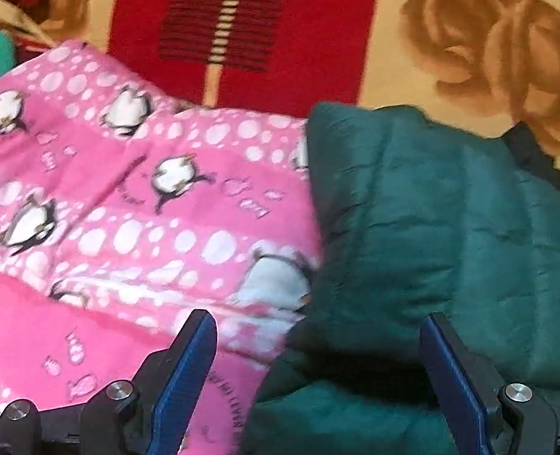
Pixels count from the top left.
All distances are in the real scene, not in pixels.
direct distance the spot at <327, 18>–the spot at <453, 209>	213 millimeters.
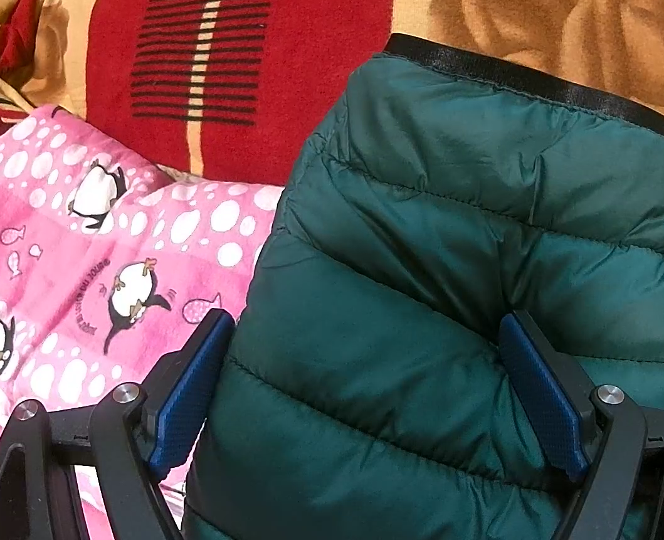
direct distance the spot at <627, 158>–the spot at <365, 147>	89 millimeters.
